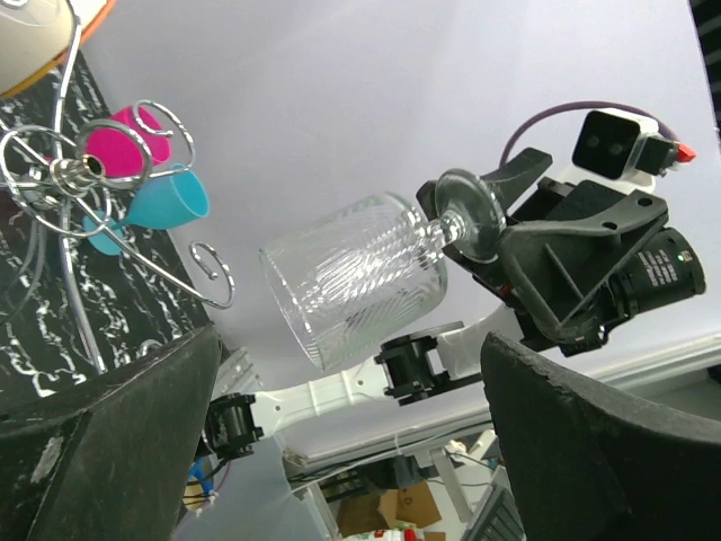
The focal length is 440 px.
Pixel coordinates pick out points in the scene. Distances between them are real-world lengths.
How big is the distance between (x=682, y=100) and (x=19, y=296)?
99.2 centimetres

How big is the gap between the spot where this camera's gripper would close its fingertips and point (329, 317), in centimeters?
3.9

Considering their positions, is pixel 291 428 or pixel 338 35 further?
pixel 291 428

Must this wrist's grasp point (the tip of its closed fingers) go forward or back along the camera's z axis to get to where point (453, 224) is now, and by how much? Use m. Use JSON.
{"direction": "forward", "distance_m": 0.074}

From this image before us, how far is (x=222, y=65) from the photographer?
2.678 ft

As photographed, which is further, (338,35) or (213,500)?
(338,35)

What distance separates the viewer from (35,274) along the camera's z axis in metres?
0.532

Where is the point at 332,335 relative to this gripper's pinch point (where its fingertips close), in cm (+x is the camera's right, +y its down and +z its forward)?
(-0.7, 0.8, 4.1)

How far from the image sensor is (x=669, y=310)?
2.631 feet

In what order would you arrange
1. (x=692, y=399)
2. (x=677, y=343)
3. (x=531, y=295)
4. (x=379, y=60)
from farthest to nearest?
(x=692, y=399)
(x=677, y=343)
(x=379, y=60)
(x=531, y=295)

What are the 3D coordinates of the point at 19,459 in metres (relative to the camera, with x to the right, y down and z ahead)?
(-0.046, 0.026, 0.061)

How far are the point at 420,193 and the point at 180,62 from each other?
2.523 ft

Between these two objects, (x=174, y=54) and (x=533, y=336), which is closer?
(x=533, y=336)

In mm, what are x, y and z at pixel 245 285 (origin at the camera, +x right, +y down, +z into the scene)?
(-220, 25, 905)

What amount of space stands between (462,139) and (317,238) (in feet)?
2.089

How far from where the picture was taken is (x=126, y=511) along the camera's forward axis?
89 mm

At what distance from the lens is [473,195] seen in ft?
0.728

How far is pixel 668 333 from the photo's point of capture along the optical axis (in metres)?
0.813

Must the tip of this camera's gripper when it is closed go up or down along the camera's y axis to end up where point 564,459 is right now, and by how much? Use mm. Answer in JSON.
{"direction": "down", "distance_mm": 18}

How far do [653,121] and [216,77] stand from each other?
0.748 m

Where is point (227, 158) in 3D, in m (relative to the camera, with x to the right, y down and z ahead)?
(-0.243, -0.223, 0.852)

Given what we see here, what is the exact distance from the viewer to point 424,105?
2.491 feet

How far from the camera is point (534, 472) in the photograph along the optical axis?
0.338ft

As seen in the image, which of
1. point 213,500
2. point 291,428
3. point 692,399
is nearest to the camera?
point 213,500

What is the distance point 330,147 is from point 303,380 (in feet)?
1.580

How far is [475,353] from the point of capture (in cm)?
53.9

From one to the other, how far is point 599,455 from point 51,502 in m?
0.090
